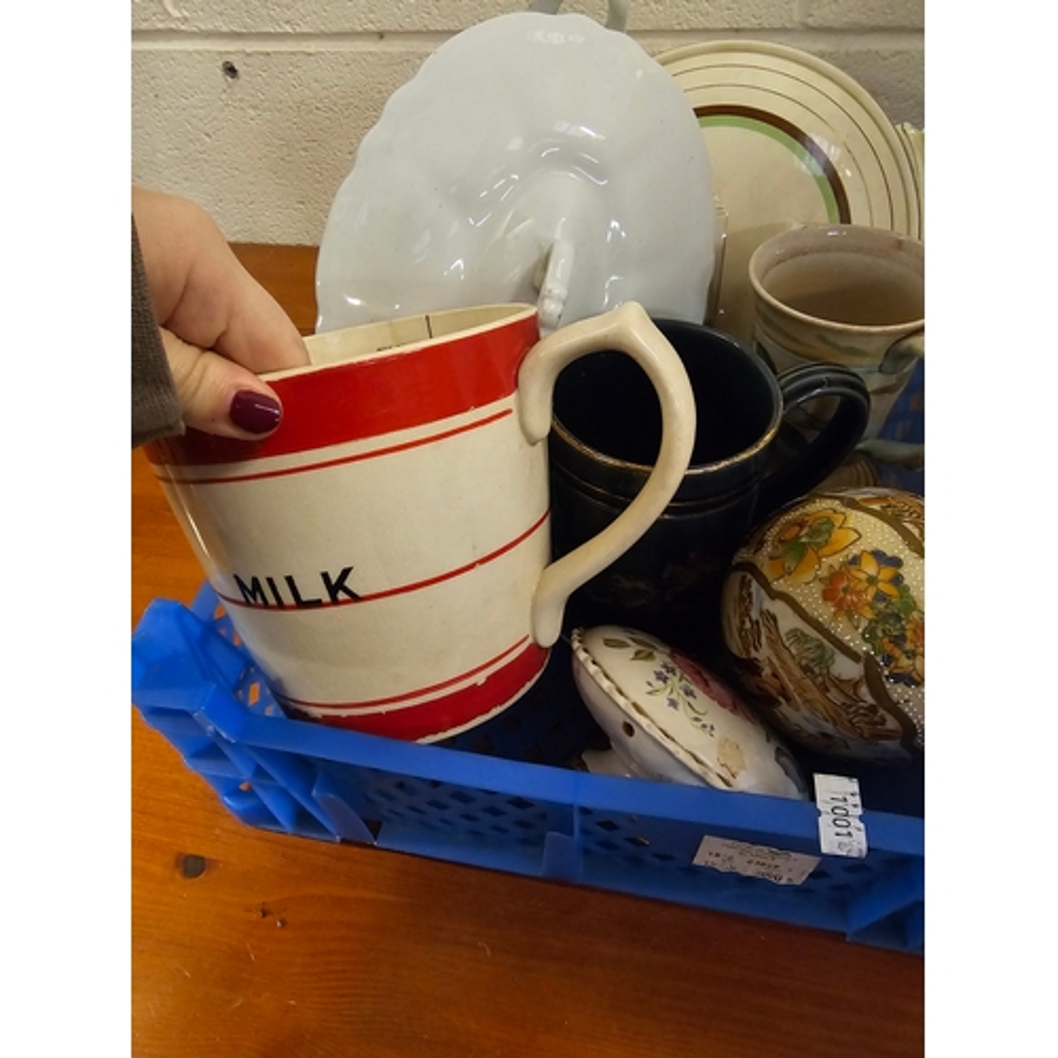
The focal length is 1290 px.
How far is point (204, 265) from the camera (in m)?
0.424
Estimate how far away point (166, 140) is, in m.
0.858
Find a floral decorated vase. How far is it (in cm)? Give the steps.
Location: (834, 623)
Endpoints: (826, 491), (845, 756)
Span in the image = √((845 − 826)² + (756 − 491)²) = 266 px
True span ≈ 10.0 cm
Distance from the camera = focal length × true span / span in the image = 1290 × 10.0 / 266 = 48.5 cm
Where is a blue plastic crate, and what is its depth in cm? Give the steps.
Location: (515, 796)
Endpoints: (134, 701), (921, 891)
Span in the image = √((921 − 134)² + (891 − 701)²) = 810 px
True span ≈ 31.1 cm
Distance from the camera = focal length × true span / span in the image = 1290 × 31.1 / 810 = 49.5 cm
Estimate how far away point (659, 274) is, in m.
0.559
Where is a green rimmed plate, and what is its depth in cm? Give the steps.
Location: (790, 153)
Endpoints: (731, 41), (824, 221)
Span in the image = √((824 − 731)² + (221 − 41)²) = 203 px
True span ≈ 10.1 cm
Distance from the camera = focal length × true span / span in the image = 1290 × 10.1 / 203 = 64.2 cm
